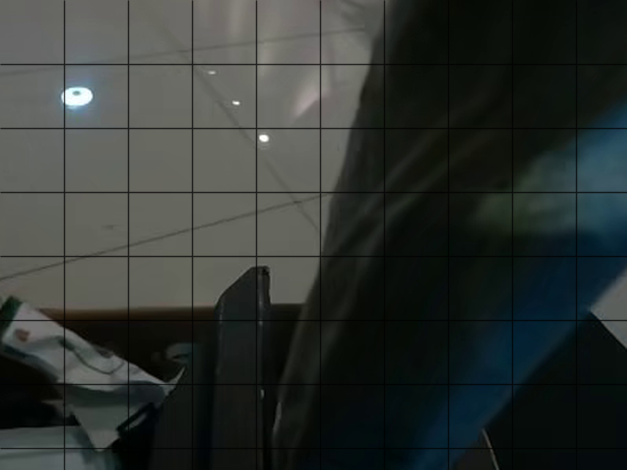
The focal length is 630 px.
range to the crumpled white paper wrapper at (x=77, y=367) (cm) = 64.0
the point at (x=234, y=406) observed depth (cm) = 6.9
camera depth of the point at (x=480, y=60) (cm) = 4.6
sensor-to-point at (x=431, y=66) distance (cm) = 5.0
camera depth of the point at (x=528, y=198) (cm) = 4.4
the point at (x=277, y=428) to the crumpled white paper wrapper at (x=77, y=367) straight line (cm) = 63.6
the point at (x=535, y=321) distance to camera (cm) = 5.0
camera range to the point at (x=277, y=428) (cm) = 6.5
